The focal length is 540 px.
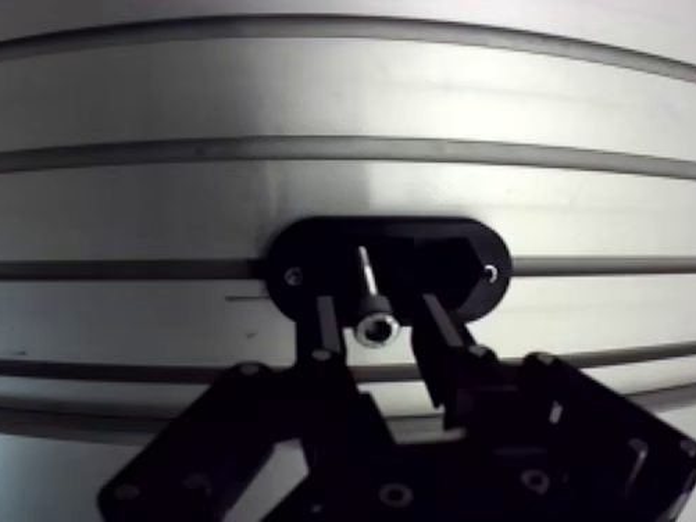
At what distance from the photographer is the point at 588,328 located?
0.248 metres

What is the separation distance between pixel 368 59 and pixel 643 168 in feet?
0.488

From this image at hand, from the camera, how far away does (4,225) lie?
200 mm

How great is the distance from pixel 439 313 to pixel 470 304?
0.062m

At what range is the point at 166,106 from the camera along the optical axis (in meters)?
0.197

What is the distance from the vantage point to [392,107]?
0.208m

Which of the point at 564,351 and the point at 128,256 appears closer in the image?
the point at 128,256

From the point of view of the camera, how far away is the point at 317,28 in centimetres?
20.1

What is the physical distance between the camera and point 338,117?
0.207 m

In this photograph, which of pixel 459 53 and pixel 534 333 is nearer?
pixel 459 53

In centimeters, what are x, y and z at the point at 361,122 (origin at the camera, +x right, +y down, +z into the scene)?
(0.6, -5.5, 20.8)

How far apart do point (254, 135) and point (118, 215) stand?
0.217 feet

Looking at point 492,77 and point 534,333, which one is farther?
point 534,333

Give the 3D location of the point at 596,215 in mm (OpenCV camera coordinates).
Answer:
(118, -21, 233)

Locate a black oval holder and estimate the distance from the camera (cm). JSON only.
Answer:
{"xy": [456, 257], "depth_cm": 21.8}

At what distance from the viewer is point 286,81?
201 millimetres

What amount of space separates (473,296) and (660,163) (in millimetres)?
127

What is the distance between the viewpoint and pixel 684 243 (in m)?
0.244
